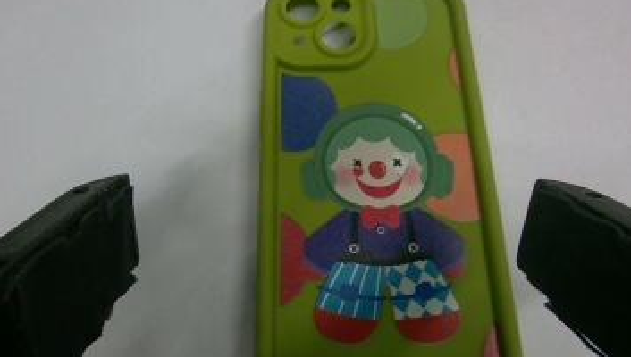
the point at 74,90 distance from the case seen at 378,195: 12.5 centimetres.
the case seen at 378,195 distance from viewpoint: 12.6 centimetres.
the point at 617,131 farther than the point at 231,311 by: 2.1 centimetres.
